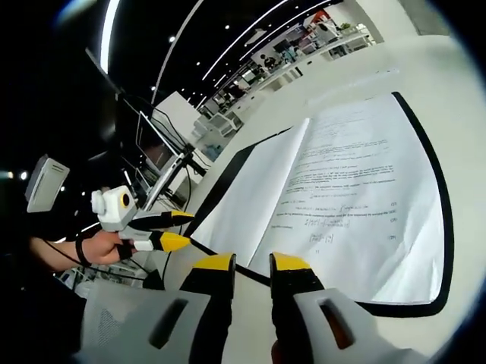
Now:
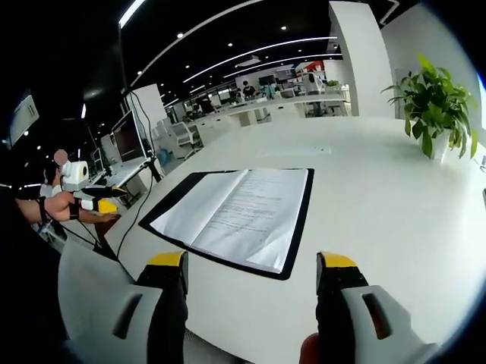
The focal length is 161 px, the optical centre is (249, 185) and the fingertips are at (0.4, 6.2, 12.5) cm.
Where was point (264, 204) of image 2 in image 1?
[364, 157]
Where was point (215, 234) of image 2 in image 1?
[291, 241]
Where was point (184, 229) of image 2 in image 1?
[237, 237]
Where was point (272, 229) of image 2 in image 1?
[406, 203]
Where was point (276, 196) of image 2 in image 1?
[374, 138]
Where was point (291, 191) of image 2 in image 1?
[394, 124]
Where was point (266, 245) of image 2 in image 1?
[408, 248]
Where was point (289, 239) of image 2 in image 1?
[441, 219]
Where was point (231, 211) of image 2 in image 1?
[309, 187]
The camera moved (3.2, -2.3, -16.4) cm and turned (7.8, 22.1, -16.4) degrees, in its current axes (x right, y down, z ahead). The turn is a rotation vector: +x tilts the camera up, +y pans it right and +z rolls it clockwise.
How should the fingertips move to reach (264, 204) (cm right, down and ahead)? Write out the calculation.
Same point in image 1: (364, 157)
Lens distortion: too large to triangulate
Estimated depth: about 34.7 cm
Right of the camera: about 3.4 cm
Down from the camera: about 4.1 cm
Offset = (right, down, depth) - fingertips = (3.4, 4.1, 34.7) - (0.4, 6.2, 12.5) = (3.0, -2.1, 22.2) cm
Is that point where the fingertips would close? no
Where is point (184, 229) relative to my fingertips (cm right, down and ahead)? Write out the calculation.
Same point in image 1: (237, 237)
Lens distortion: too large to triangulate
Estimated depth: about 34.3 cm
Right of the camera: about -15.0 cm
Down from the camera: about 10.3 cm
Offset = (right, down, depth) - fingertips = (-15.0, 10.3, 34.3) - (0.4, 6.2, 12.5) = (-15.4, 4.1, 21.8) cm
Is that point where the fingertips would close? no
